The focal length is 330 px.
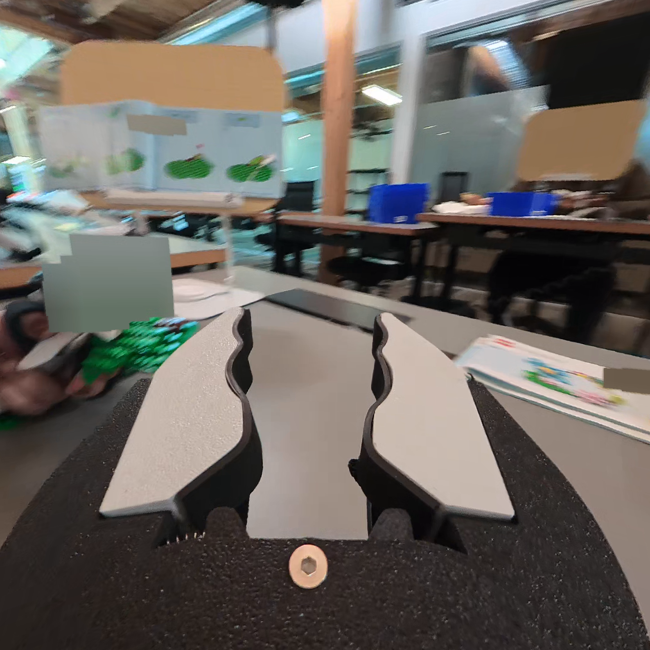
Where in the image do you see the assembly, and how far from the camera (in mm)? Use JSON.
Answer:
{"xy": [140, 346], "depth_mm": 218}

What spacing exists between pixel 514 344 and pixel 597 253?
117.7 cm

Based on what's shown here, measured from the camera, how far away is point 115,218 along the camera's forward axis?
75.3 centimetres

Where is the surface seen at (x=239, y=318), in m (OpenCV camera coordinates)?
(-0.031, -0.002, 0.116)

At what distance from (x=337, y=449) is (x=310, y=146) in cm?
509.4

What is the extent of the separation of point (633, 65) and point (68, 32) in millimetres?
6611

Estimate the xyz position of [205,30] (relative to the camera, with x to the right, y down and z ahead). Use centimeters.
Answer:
(-147.7, -358.9, 415.3)

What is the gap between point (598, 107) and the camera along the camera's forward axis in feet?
3.889

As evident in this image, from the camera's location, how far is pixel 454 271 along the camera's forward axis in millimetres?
1943

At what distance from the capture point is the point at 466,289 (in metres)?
3.709

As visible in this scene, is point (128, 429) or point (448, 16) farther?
point (448, 16)

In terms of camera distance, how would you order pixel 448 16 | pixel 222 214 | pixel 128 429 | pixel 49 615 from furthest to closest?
pixel 448 16
pixel 222 214
pixel 128 429
pixel 49 615

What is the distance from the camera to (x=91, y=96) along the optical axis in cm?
50.1

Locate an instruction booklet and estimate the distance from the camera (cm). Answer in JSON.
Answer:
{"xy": [556, 384], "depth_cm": 33.8}

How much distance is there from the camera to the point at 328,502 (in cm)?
19.6

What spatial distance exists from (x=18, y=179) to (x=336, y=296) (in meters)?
6.278

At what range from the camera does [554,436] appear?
26.9cm

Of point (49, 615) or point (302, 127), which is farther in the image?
point (302, 127)

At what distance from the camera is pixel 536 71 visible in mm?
3128
